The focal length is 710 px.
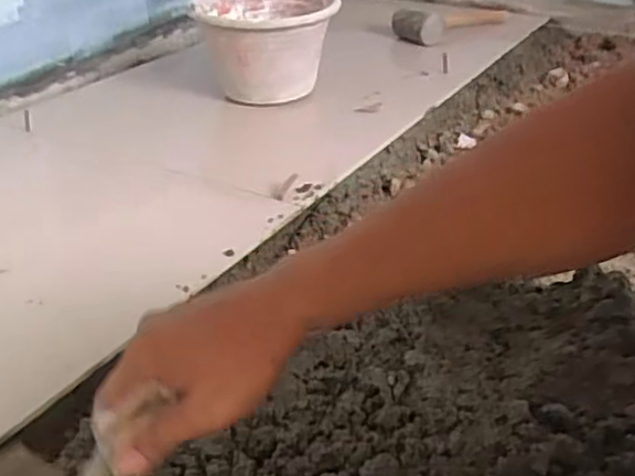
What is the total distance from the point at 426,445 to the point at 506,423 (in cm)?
6.3

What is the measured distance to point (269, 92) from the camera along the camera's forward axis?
1.171m

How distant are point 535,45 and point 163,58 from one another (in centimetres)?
80.5

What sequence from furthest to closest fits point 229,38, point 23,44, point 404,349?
point 23,44
point 229,38
point 404,349

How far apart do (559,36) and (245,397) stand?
4.968ft

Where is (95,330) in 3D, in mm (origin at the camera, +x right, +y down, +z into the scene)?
(-403, 167, 1286)

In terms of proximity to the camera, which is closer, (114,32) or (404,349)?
(404,349)

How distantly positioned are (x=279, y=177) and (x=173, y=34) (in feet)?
1.585

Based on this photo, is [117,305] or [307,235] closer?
[307,235]

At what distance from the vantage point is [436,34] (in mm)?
1521

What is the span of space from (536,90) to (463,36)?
27.5 cm

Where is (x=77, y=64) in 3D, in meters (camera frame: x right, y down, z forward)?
(-0.459, -0.332, 1.362)

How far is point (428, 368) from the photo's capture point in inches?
23.50

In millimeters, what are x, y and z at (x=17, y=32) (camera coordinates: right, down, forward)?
(-521, -357, 1235)

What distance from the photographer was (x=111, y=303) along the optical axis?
128.4 cm

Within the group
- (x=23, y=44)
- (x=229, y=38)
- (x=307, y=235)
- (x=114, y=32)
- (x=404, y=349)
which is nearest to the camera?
(x=404, y=349)

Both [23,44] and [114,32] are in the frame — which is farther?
[114,32]

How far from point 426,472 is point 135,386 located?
0.231m

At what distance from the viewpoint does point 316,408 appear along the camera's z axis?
59.6 centimetres

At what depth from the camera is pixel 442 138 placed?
3.858 ft

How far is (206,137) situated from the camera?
4.034ft

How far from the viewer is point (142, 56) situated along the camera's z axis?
4.913 feet

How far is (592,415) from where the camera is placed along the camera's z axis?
55.8cm
